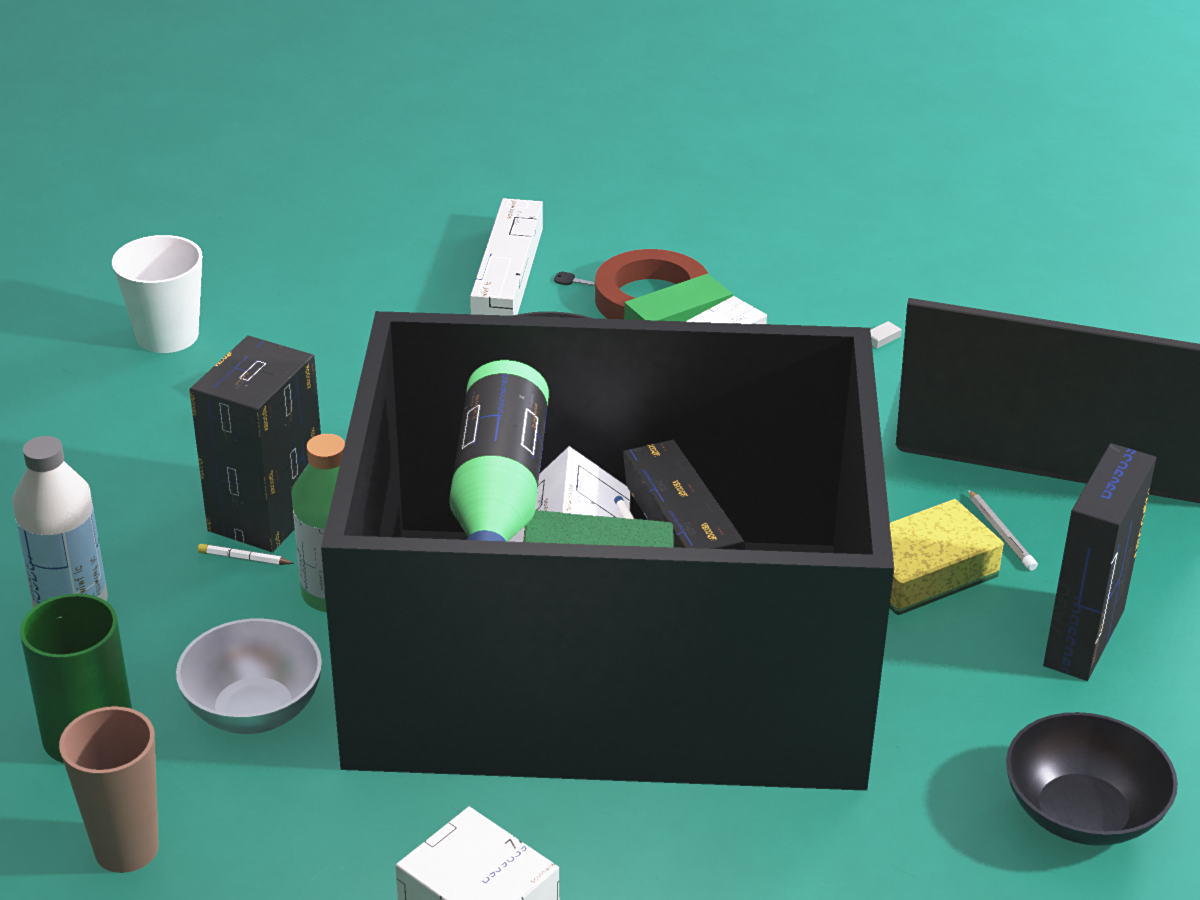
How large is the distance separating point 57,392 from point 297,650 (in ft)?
1.548

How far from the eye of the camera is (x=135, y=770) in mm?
1493

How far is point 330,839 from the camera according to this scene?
1.584 m

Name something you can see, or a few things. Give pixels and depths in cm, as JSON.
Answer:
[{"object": "laptop", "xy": [1047, 395], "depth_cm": 185.9}, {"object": "block", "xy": [884, 334], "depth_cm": 210.1}]

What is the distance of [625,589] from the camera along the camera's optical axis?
1518 mm

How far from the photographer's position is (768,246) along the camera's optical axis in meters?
2.249

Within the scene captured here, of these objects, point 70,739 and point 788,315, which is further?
point 788,315

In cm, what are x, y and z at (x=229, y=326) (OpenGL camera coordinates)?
(-36.4, 12.2, -212.0)

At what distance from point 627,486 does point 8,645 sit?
1.705 feet

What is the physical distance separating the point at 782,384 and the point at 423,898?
571mm

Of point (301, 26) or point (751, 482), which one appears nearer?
point (751, 482)

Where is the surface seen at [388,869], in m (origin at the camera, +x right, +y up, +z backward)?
(-0.153, -0.304, -1.561)

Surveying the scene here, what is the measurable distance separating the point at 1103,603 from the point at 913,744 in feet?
0.605

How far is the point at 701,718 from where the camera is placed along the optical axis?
1591 mm

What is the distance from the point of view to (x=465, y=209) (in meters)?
2.303

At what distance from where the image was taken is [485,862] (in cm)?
138.5

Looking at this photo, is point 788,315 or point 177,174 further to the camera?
point 177,174

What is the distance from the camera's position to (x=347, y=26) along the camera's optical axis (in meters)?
2.648
